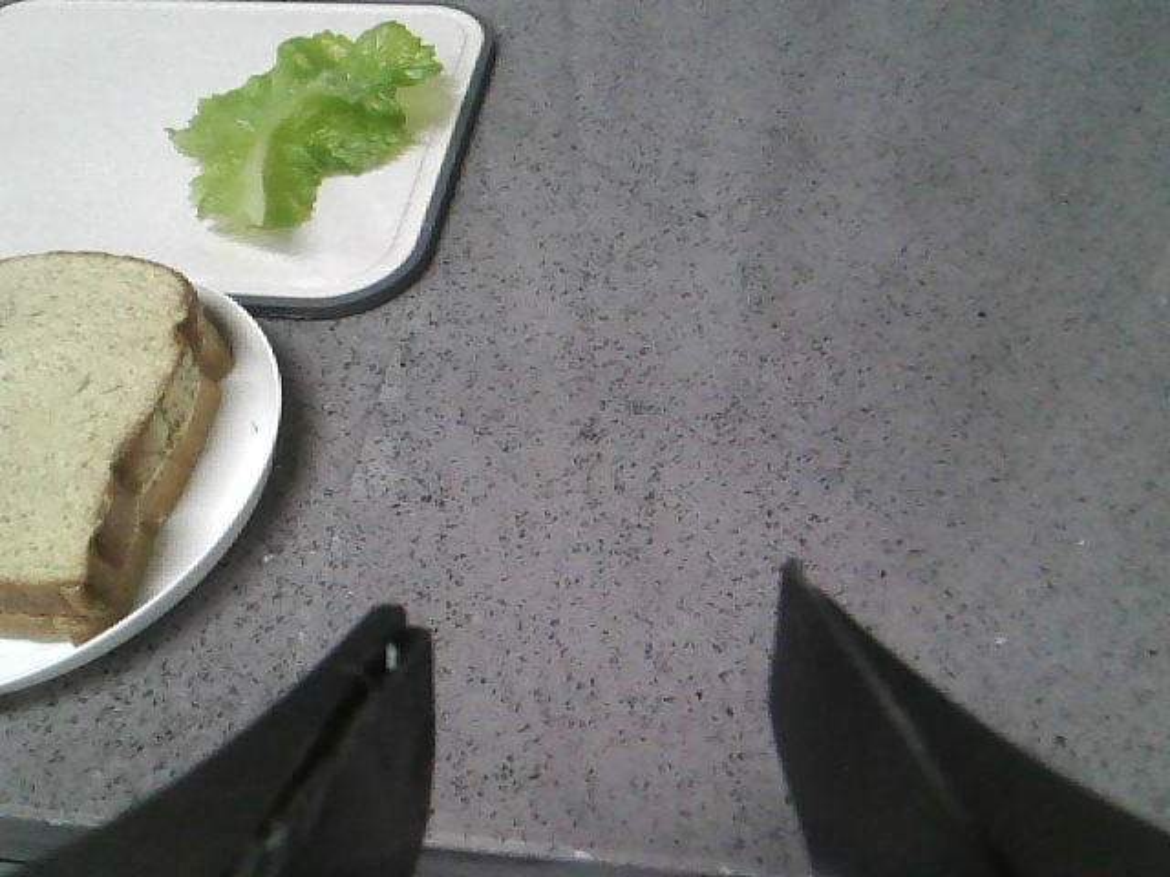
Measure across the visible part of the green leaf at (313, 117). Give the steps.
Physical size ~ 13.5 cm
Edges: (195, 200), (421, 43)
Size in pixels = sqrt((421 - 195)**2 + (200 - 43)**2) = 275 px
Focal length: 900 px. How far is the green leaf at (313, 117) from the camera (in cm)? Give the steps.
Distance from the camera = focal length * physical size / size in pixels = 900 * 13.5 / 275 = 44.2 cm
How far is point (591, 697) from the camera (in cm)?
27.5
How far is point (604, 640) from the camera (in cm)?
28.5
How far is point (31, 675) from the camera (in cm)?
26.7
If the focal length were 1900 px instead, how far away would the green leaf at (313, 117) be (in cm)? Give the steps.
Distance from the camera = focal length * physical size / size in pixels = 1900 * 13.5 / 275 = 93.3 cm
